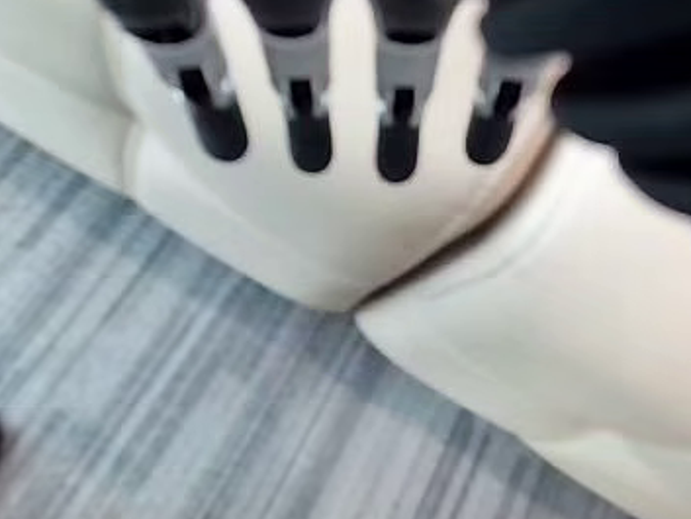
The image puts the spot at pixel (447, 179) at a depth of 0.28 m.
The camera's distance to the spot at pixel (271, 510) comes out to 0.59 m.
The range from the camera to the spot at pixel (535, 0) is 0.07 m.
Comparing how far the spot at pixel (451, 169) and the spot at pixel (549, 480) are from the camera, the nearer is the spot at pixel (451, 169).
The camera is separated from the spot at pixel (24, 512) by 0.53 m.
The depth of the spot at pixel (49, 469) is 0.54 m.
